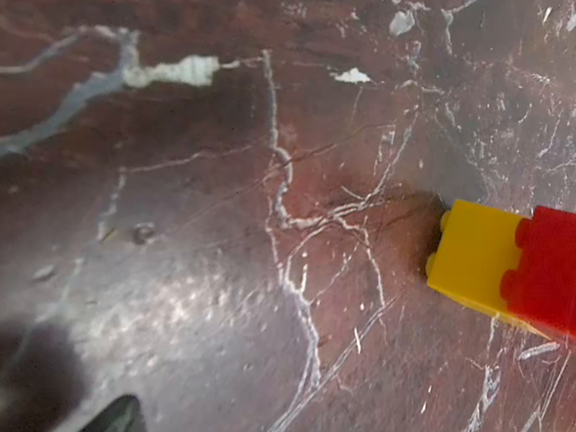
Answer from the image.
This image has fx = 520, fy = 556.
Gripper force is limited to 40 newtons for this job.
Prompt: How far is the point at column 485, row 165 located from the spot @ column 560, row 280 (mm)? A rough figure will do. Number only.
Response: 81

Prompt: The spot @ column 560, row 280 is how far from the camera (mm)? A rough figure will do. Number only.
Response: 140

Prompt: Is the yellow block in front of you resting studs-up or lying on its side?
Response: Lying on its side

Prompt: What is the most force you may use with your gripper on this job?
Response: I may use at most 40 newtons.

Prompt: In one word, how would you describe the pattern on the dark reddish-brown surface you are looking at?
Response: Veined

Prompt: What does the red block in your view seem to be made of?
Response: Plastic

